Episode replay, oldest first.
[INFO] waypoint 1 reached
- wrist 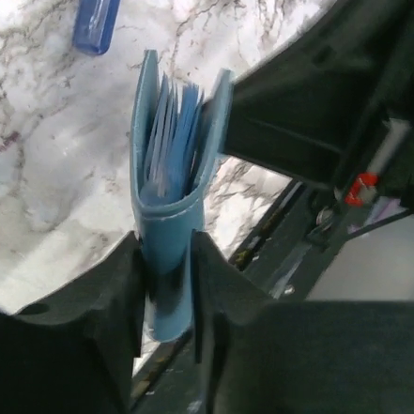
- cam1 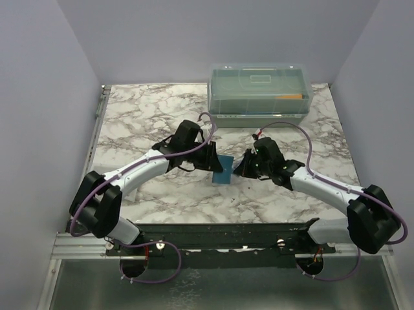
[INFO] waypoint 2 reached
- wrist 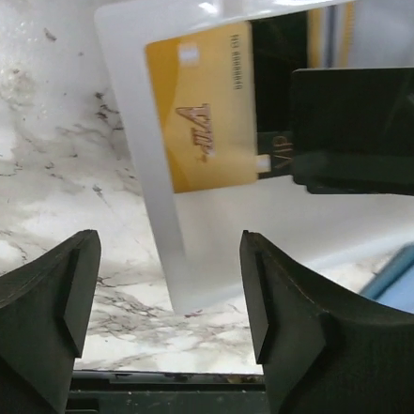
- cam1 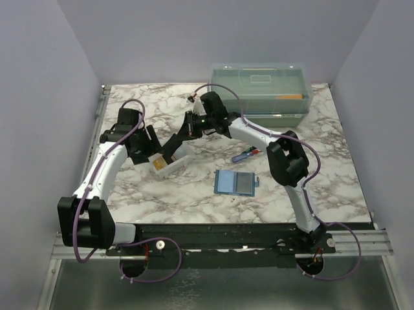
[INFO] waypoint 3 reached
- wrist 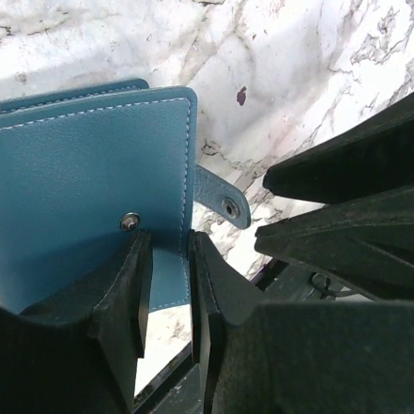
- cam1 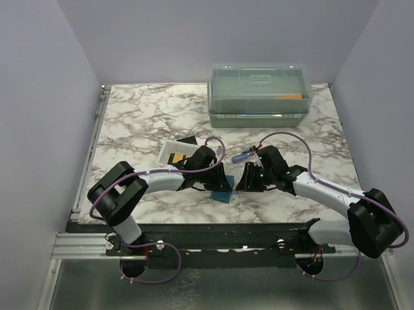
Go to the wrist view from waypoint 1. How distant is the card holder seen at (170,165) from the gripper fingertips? Looks like 0.050 m.
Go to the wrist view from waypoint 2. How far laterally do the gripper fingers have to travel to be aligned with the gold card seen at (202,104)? My estimate is 0.015 m to the right.
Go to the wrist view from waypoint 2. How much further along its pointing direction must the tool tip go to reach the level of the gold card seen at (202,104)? About 0.067 m.
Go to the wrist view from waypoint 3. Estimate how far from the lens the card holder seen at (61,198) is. Maybe 0.120 m.
